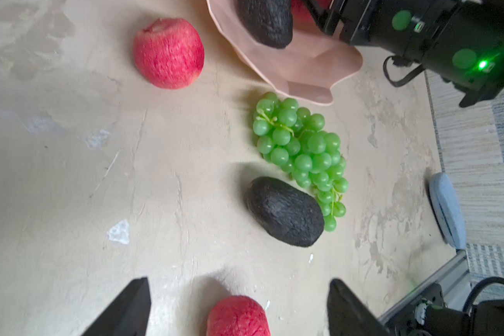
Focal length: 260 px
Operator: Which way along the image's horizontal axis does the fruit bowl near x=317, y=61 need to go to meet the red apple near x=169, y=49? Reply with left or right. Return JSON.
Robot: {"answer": "left"}
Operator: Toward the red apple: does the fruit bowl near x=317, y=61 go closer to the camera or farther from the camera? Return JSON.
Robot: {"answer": "closer"}
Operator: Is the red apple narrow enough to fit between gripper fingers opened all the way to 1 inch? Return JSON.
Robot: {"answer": false}
